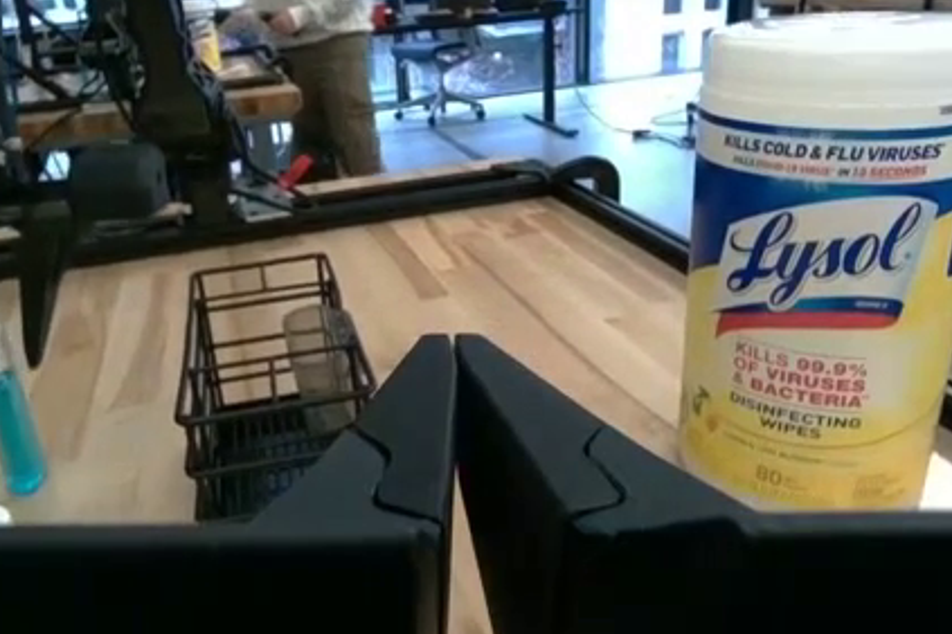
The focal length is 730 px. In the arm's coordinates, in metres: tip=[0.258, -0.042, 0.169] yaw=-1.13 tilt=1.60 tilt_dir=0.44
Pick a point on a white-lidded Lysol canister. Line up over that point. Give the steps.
White-lidded Lysol canister: at (845, 255)
Going straight down, the gripper lands: below the picture
Offset right in the picture ~ 0.153 m
Offset up in the picture ~ 0.158 m
Picture right, in the arm's axes = (cos(yaw), sin(yaw)) = (cos(-1.13), sin(-1.13)) = (0.427, -0.904)
Picture up, in the arm's axes = (-sin(yaw), cos(yaw)) = (0.904, 0.427)
Move = offset right * picture right + offset up * picture up = 0.153 * (0.427, -0.904) + 0.158 * (0.904, 0.427) = (0.208, -0.071) m
New position = tip + move = (0.258, -0.042) + (0.208, -0.071) = (0.466, -0.113) m
Length of the move = sqrt(0.208**2 + (-0.071)**2) = 0.220 m
Lined up to begin with (within 0.02 m)? 0.220 >= 0.02, so no
